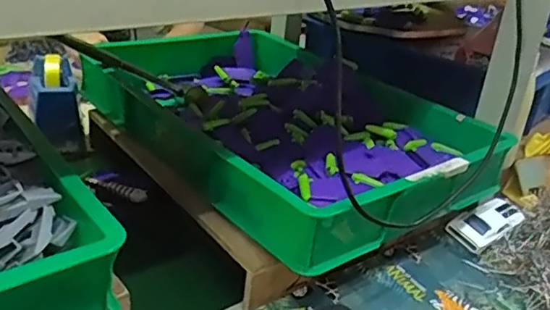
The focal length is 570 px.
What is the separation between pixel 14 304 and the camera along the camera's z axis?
37.3 cm

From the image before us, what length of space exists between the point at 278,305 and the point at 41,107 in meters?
0.47

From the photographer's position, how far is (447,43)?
97.8cm

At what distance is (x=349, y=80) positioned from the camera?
887 millimetres

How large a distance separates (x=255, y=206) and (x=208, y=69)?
1.534ft

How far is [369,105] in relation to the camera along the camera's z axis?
0.83m

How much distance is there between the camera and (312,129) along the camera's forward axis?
78.3 cm

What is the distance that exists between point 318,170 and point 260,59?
0.41 m

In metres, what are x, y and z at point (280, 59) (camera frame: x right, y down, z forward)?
(0.010, -0.168, 1.012)

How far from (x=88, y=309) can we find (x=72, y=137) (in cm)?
49.9

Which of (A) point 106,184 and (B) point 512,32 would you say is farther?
(A) point 106,184

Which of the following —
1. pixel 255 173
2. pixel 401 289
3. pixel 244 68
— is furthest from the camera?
pixel 244 68

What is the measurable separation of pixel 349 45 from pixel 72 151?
0.47 meters

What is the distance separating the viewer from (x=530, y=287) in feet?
2.18

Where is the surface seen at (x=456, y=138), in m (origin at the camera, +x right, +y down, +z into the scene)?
(0.247, -0.022, 0.782)

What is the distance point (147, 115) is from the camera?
729 mm

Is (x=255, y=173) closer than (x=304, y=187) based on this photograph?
Yes

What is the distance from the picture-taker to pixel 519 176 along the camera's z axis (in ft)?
2.79

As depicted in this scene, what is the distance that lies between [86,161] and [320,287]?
45.0cm

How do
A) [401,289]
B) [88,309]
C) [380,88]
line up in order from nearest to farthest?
1. [88,309]
2. [401,289]
3. [380,88]

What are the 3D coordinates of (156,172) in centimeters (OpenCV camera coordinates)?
(-14.7, 2.2, 71.4)

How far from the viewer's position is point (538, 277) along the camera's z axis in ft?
2.21

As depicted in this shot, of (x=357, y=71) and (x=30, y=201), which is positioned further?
(x=357, y=71)
